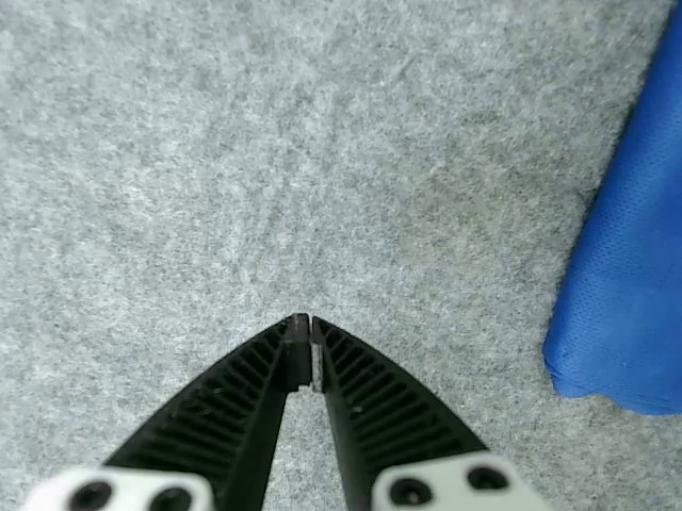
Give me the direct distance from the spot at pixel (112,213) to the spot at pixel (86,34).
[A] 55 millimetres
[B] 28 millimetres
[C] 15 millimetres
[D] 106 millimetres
[A] 55 millimetres
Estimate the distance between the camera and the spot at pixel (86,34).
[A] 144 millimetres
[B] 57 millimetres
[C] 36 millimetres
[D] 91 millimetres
[A] 144 millimetres
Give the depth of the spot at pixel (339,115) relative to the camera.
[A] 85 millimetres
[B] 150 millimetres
[B] 150 millimetres
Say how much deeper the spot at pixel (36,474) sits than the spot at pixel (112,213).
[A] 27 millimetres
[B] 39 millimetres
[B] 39 millimetres
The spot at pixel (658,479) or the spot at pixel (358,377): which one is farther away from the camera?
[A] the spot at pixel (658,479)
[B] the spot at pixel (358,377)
[A] the spot at pixel (658,479)
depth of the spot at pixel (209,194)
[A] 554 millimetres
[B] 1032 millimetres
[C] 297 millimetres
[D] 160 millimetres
[D] 160 millimetres
